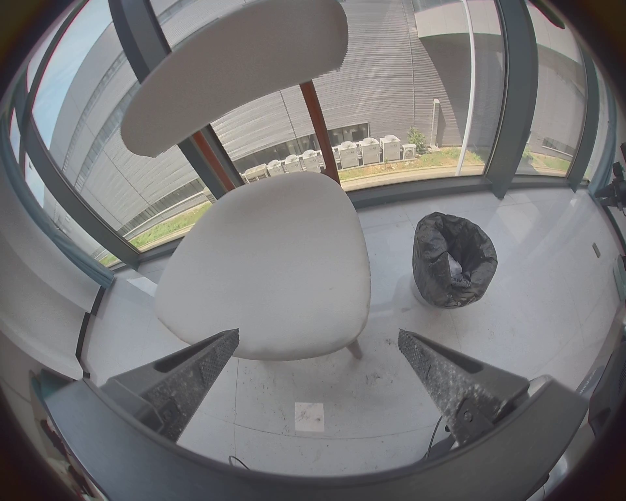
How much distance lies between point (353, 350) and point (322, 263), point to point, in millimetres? 431mm
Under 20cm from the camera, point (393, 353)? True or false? false
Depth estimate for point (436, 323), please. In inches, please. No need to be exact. 18in
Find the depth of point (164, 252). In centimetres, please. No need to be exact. 109cm
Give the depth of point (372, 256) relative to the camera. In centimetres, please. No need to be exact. 69cm
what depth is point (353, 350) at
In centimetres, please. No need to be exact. 48cm
